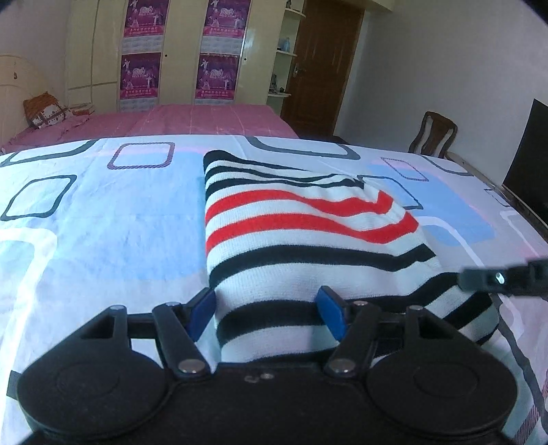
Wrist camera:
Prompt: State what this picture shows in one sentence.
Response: A black gripper is positioned at a striped, partly folded garment on a cloth-covered table in a home-like room.

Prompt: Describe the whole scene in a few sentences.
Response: A striped garment in white, black and red lies partly folded on a table covered with a pale cloth printed with dark rounded rectangles, and black gripper fingers reach in from the bottom edge. Another dark gripper part shows at the right edge. Behind the table are a bed or couch with a reddish cover, curtained windows with purple patterned panels, a brown door and a wooden chair.

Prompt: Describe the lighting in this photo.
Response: Soft, fairly even indoor light

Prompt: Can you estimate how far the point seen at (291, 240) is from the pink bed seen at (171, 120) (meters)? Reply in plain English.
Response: approx 1.41m

